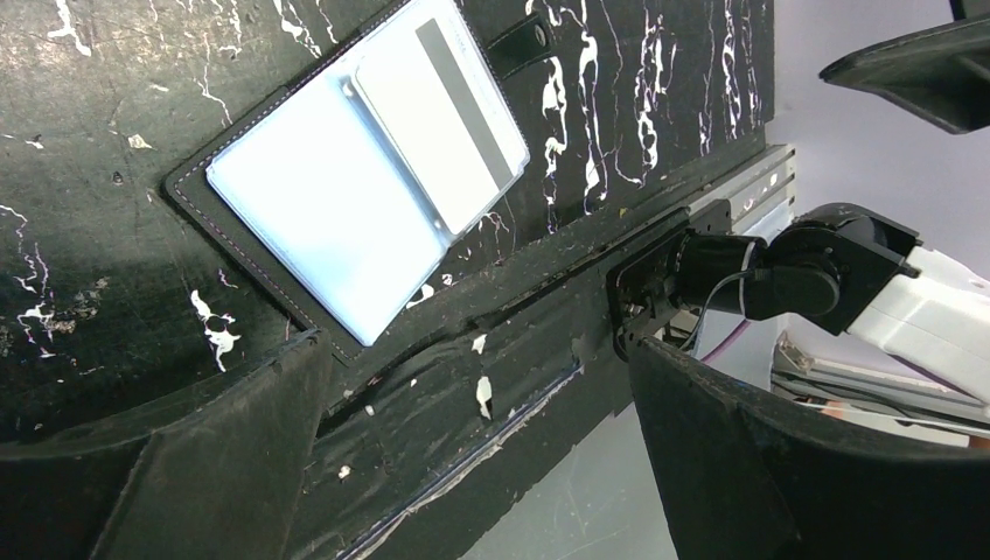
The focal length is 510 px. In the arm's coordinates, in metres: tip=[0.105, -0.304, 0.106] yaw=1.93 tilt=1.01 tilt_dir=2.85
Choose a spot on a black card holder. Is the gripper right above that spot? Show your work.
Black card holder: at (521, 47)
Spot straight below the gripper: (338, 307)
Error right in the image ~ 0.098 m
Error up in the image ~ 0.122 m
Image right, in the arm's axes = (cos(yaw), sin(yaw)) = (cos(1.93), sin(1.93)) = (-0.352, 0.936)
Image up, in the arm's axes = (-sin(yaw), cos(yaw)) = (-0.936, -0.352)
Move = error right * image right + error up * image up = 0.098 * (-0.352, 0.936) + 0.122 * (-0.936, -0.352) = (-0.149, 0.049) m
Target = tip + move = (0.105, -0.304) + (-0.149, 0.049) = (-0.044, -0.255) m
Length of the move = sqrt((-0.149)**2 + 0.049**2) = 0.157 m
Lined up (within 0.02 m)? 0.157 >= 0.02, so no
